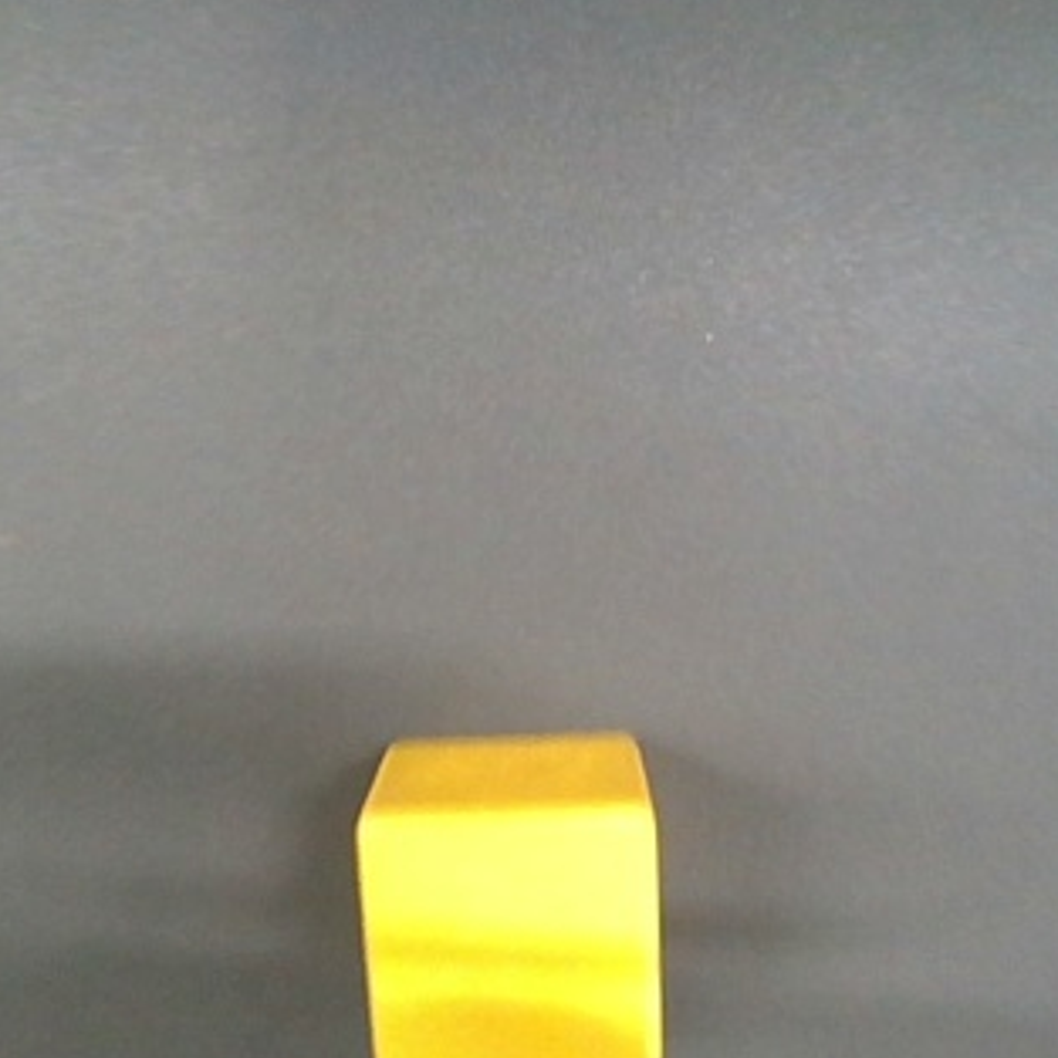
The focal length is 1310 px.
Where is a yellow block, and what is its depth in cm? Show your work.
Location: (505, 846)
Endpoints: (364, 917), (658, 910)
Apparent size = sqrt((658 - 364)**2 + (917 - 910)**2) = 294 px
Real size ~ 4.8 cm
Depth = focal length * real size / apparent size = 1310 * 4.8 / 294 = 21.4 cm
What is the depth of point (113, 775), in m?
0.267
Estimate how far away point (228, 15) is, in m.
0.240
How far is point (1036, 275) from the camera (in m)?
0.242
